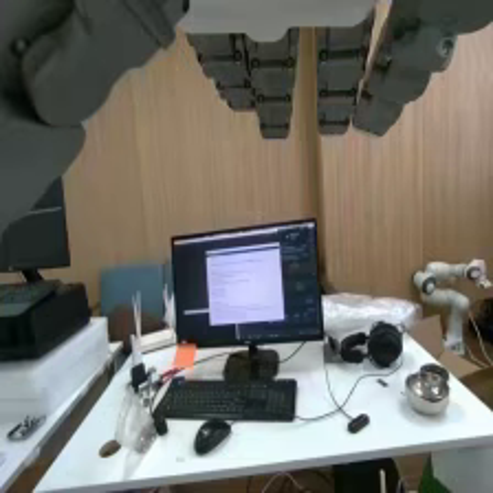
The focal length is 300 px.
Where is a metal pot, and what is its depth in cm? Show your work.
Location: (428, 392)
Opposite edges: (406, 393), (447, 393)
Span in pixels = 447 - 406 = 41 px
Real span ≈ 10.6 cm
Depth = focal length × real span / span in pixels = 300 × 10.6 / 41 = 77.6 cm
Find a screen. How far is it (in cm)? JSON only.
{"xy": [245, 285], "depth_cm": 110.5}
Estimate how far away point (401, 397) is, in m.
0.894
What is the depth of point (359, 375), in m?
1.016
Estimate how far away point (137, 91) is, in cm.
276.0
